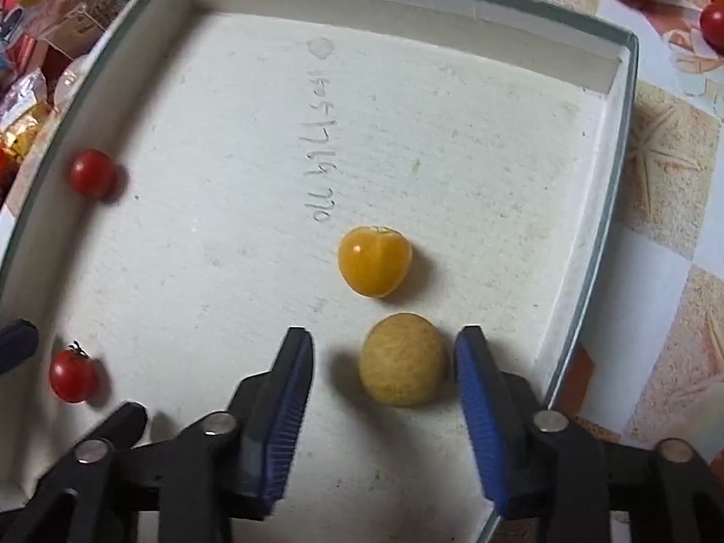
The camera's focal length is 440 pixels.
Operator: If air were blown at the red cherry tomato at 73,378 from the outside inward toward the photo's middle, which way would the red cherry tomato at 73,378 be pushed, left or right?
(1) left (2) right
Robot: (2) right
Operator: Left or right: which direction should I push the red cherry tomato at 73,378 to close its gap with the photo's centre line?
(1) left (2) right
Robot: (2) right
